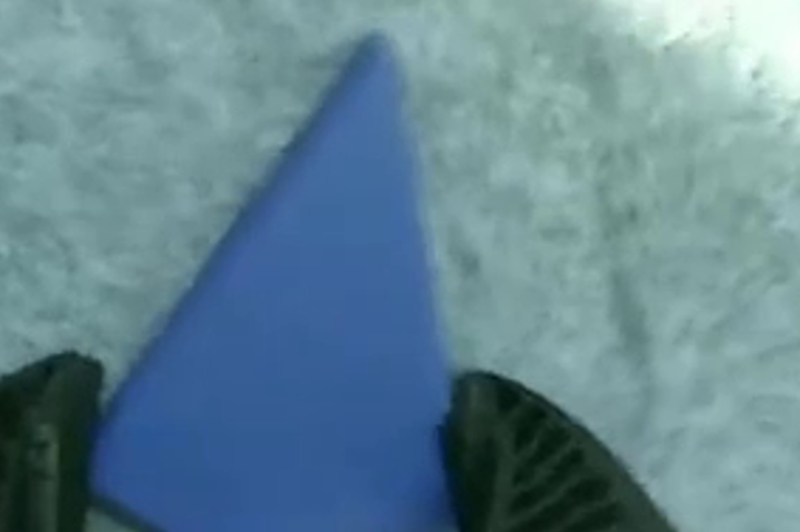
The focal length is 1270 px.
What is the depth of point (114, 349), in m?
0.115
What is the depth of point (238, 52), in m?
0.110
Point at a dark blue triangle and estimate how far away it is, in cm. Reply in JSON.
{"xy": [269, 437], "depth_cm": 11.0}
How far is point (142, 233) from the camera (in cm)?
11.3
